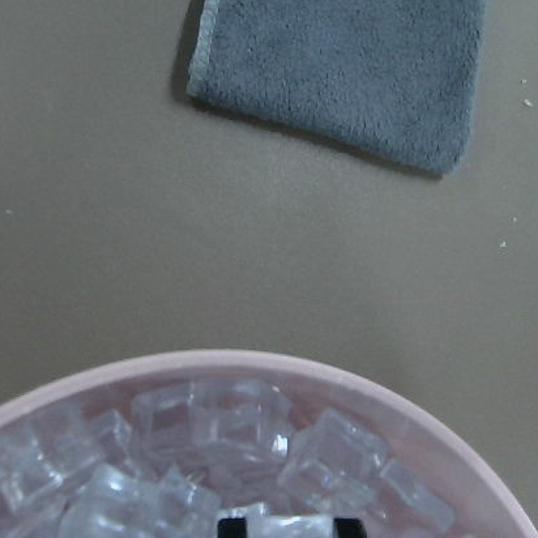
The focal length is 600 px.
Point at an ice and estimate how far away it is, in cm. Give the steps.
Pixel: (336, 458)
Endpoints: (293, 443), (379, 487)
Span in the image = √((379 − 293)² + (487 − 443)²) = 97 px
Real span ≈ 2.7 cm
Depth = focal length × real span ÷ span in the image = 600 × 2.7 ÷ 97 = 16.7 cm
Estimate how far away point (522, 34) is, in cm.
28.9
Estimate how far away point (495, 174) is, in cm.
27.7
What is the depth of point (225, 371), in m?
0.15
